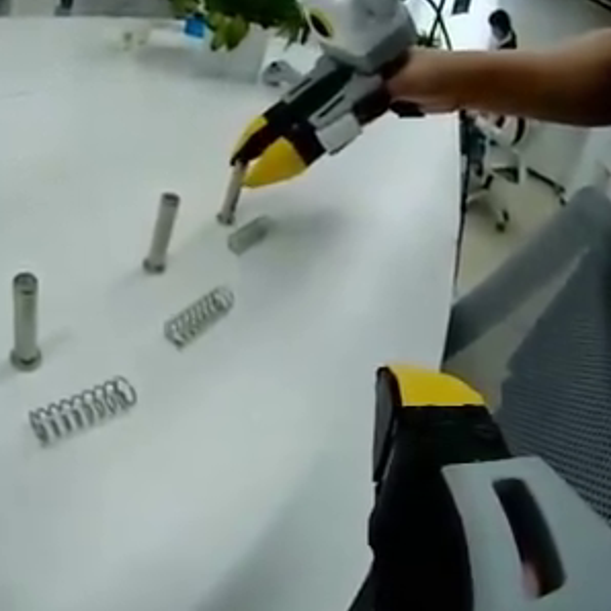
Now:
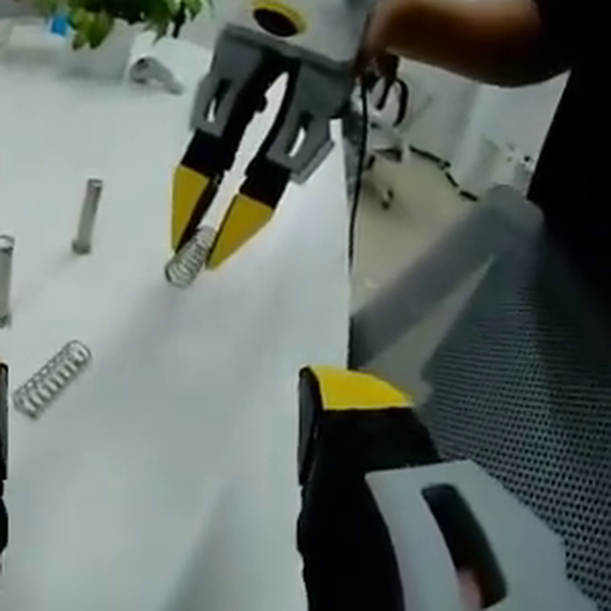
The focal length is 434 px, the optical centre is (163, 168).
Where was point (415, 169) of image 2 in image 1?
[531, 191]
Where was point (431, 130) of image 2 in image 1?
[548, 153]
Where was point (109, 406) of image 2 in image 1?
[242, 348]
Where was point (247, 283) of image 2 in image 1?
[364, 265]
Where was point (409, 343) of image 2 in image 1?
[500, 334]
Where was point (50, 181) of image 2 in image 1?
[194, 165]
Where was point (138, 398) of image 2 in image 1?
[266, 345]
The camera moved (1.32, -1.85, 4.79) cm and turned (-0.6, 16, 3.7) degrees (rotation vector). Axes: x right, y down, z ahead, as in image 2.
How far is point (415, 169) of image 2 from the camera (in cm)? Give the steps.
Match in image 1: (531, 191)
Lens distortion: too large to triangulate
Depth ≈ 429.0 cm
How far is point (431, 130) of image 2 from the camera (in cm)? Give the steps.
Match in image 1: (548, 153)
Lens distortion: too large to triangulate
Depth ≈ 425.2 cm
